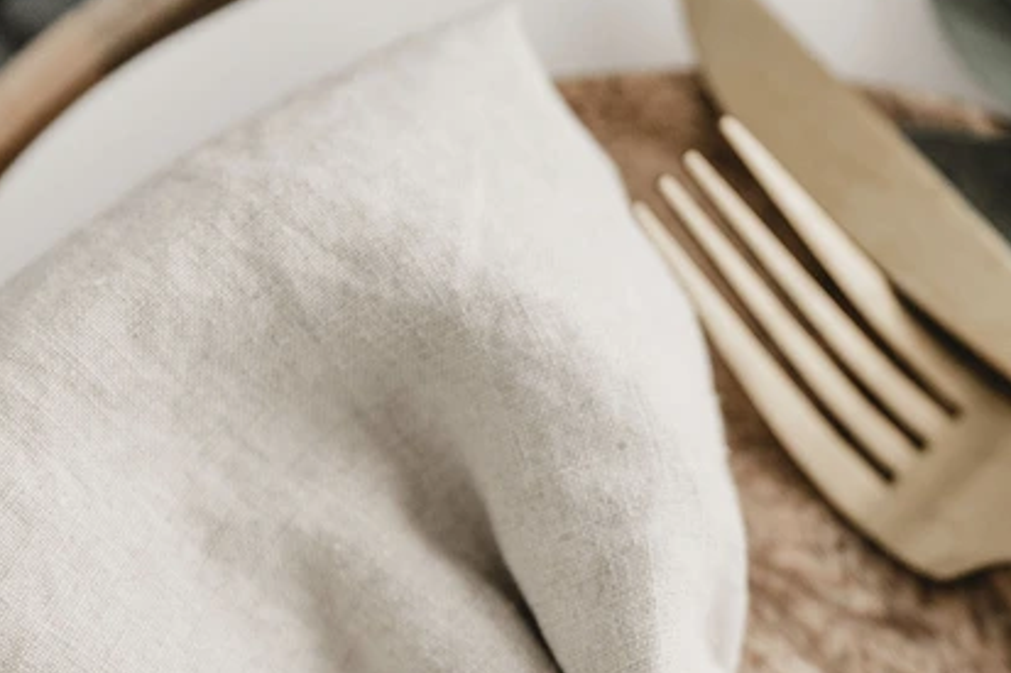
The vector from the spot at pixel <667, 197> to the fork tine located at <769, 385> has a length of thirty-one millimetres.
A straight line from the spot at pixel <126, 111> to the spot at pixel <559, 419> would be ninety-nine millimetres long.
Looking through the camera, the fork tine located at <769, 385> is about three hundred eighty-two millimetres away.
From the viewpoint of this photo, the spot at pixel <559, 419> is three hundred thirty-five millimetres away.
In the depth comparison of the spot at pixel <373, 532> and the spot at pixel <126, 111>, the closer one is the spot at pixel <373, 532>.
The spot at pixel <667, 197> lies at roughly three hundred ninety-three millimetres from the camera.
